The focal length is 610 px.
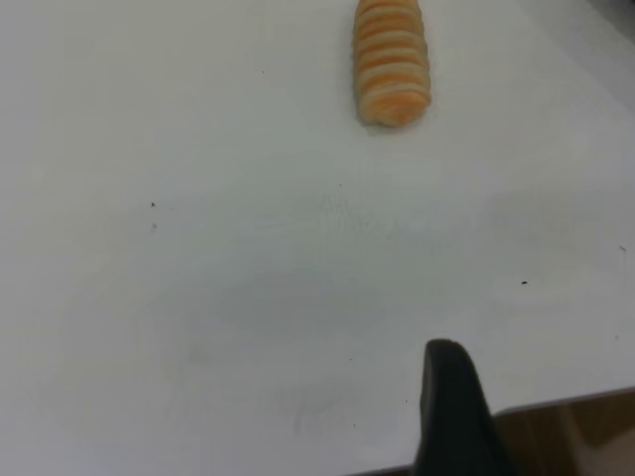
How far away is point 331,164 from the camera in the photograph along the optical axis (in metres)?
0.52

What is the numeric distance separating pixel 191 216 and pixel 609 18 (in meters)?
0.44

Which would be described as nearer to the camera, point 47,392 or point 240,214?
point 47,392

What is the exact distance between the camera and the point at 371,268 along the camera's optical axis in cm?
47.4

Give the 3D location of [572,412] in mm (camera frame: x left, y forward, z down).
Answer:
(-172, 425, 116)

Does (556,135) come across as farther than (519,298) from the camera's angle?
Yes

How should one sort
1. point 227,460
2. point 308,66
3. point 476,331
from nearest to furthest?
point 227,460
point 476,331
point 308,66

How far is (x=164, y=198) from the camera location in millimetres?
504

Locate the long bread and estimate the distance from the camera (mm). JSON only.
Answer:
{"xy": [392, 61], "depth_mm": 517}

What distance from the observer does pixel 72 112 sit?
1.790ft

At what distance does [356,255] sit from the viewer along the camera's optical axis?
479mm

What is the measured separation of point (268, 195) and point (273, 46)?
0.17 metres

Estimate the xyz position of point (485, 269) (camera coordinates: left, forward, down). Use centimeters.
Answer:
(-12.5, 47.3, 1.9)

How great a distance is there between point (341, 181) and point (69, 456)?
0.29 metres

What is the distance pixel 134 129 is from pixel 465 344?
0.33m

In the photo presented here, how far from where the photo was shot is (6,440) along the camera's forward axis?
0.42 metres

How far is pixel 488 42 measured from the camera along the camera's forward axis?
0.58 m

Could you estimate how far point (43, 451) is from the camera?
0.42m
